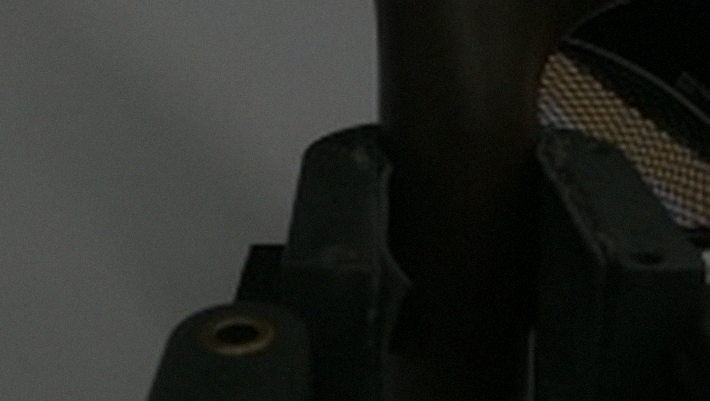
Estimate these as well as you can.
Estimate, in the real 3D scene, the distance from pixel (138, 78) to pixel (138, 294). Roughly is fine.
approximately 4 inches
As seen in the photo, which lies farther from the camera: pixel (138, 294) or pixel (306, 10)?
pixel (306, 10)
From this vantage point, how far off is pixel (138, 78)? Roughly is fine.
approximately 13 inches
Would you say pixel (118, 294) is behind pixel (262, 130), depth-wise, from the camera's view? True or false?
false
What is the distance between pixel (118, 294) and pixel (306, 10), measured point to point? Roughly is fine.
approximately 8 inches
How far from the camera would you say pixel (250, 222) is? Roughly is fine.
approximately 12 inches
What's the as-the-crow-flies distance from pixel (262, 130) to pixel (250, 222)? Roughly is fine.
approximately 2 inches
